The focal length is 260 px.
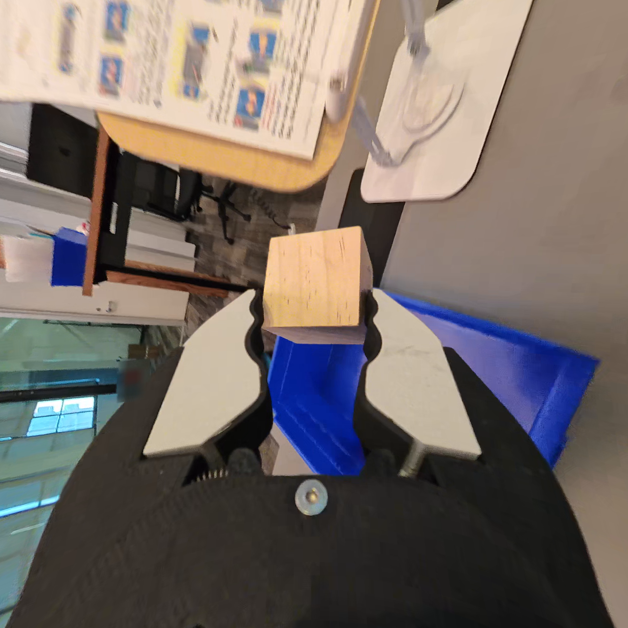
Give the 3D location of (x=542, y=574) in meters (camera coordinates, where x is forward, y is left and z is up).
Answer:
(0.043, -0.037, -0.043)

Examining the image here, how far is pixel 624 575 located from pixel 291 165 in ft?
1.308

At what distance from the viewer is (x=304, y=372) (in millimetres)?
417

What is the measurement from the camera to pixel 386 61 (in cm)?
39.6

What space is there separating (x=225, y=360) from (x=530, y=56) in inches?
15.61

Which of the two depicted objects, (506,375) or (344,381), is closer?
(506,375)

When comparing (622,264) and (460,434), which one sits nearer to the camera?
(460,434)

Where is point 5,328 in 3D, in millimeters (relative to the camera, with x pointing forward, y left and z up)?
(3594, 4205, -203)

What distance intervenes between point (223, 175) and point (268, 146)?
0.049 m

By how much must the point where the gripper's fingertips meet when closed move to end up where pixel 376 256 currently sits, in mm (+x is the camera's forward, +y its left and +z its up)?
(239, -91, 73)

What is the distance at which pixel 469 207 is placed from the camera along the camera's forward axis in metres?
0.289

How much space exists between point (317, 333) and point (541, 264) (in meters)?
0.234

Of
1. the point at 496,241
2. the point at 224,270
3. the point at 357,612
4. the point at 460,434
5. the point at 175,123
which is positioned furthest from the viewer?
the point at 224,270

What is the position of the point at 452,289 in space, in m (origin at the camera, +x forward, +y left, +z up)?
(0.296, -0.156, 0.027)

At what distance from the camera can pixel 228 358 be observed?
0.084 m

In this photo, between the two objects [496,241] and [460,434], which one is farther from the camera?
[496,241]

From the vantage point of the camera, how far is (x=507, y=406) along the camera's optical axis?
0.247 meters

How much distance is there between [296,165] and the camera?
23.0cm

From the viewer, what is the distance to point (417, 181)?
0.335m

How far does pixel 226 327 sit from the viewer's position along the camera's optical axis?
98 mm

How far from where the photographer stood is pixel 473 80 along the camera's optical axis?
0.292m

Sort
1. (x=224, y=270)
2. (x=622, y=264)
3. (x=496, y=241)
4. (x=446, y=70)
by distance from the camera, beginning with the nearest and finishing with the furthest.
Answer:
(x=622, y=264) < (x=496, y=241) < (x=446, y=70) < (x=224, y=270)

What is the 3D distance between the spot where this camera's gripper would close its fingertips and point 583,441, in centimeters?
24.9

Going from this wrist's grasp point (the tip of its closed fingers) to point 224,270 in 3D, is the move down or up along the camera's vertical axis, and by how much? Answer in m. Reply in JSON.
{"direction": "up", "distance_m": 0.461}

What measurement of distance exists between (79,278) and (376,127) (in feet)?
4.480

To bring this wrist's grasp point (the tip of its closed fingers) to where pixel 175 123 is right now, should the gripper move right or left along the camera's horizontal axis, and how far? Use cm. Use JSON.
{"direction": "left", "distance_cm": 12.3}

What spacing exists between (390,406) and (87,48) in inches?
15.19
